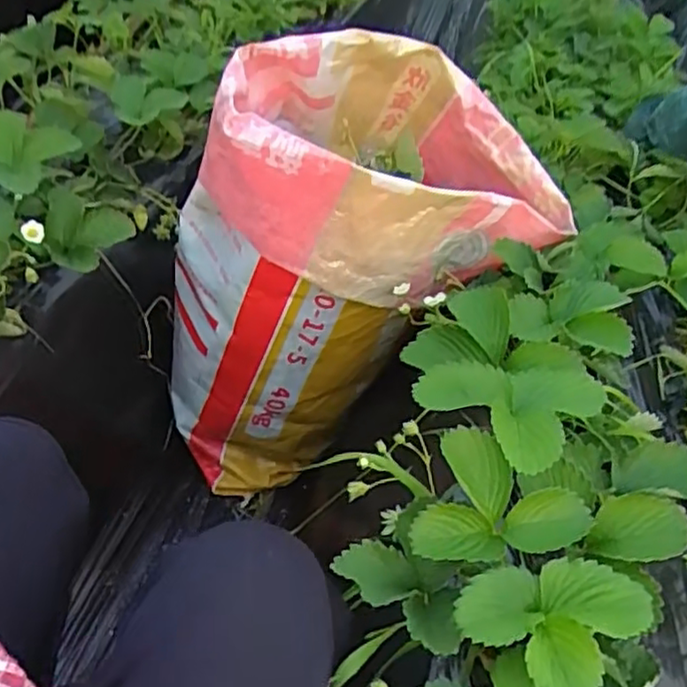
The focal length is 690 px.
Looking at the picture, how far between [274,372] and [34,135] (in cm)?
40.6

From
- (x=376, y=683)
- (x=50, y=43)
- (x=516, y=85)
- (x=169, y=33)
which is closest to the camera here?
(x=376, y=683)

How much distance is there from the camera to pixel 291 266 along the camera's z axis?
788mm

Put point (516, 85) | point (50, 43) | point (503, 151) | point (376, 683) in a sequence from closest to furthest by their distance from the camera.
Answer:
point (376, 683), point (503, 151), point (50, 43), point (516, 85)

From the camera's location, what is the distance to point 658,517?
1.637 feet

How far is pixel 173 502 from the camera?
3.312ft

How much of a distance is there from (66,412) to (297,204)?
1.598 ft

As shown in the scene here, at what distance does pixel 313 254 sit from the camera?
767mm

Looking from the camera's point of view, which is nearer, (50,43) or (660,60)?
(50,43)

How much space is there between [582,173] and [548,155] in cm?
11.0

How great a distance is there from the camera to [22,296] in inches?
34.34

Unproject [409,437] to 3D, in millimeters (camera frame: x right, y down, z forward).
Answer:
(59, 85, 620)

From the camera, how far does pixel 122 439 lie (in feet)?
3.30

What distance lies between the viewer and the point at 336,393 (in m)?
0.98

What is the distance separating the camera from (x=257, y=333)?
890 mm

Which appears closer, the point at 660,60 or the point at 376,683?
the point at 376,683

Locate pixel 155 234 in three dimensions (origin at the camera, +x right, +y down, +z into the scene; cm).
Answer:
(-29.2, -17.0, 107.5)

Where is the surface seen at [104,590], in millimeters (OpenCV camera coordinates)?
(-311, 321, 901)

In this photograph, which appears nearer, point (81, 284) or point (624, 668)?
point (624, 668)

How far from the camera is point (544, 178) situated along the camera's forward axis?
886 millimetres

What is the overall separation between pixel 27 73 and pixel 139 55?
0.19 meters

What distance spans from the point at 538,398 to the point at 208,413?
578 millimetres

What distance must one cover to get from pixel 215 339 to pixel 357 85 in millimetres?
378
